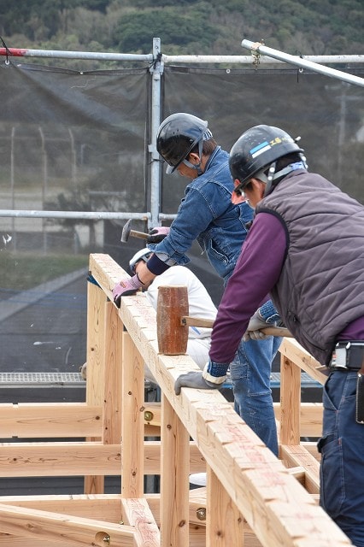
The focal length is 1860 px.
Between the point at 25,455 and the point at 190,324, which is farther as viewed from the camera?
the point at 25,455

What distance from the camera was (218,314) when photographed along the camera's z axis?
19.9ft

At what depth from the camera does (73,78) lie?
1452cm

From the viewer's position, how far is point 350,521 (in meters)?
5.77

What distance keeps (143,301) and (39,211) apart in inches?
197

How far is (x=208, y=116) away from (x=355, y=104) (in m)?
1.17

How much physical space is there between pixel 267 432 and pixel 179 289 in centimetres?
216

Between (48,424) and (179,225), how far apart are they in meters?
4.12

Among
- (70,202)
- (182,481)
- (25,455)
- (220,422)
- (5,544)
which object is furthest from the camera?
(70,202)

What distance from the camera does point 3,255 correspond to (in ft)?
47.4

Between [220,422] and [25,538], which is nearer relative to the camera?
[220,422]

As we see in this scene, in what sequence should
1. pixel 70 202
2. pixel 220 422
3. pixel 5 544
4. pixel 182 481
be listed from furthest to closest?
pixel 70 202 → pixel 5 544 → pixel 182 481 → pixel 220 422

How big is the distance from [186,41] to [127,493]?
7118cm

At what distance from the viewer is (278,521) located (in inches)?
151

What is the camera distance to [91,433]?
12.6m

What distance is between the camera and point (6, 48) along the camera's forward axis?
1384 cm

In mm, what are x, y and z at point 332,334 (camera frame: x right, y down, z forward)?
(462, 187, 5695)

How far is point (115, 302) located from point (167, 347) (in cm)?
254

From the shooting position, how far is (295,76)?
575 inches

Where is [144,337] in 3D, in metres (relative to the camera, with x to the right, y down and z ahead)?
(-0.15, 0.26, 7.61)

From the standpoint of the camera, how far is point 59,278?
571 inches

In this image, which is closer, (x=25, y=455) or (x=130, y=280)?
(x=130, y=280)

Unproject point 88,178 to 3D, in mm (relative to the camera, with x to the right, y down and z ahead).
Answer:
(-733, -746, 14578)
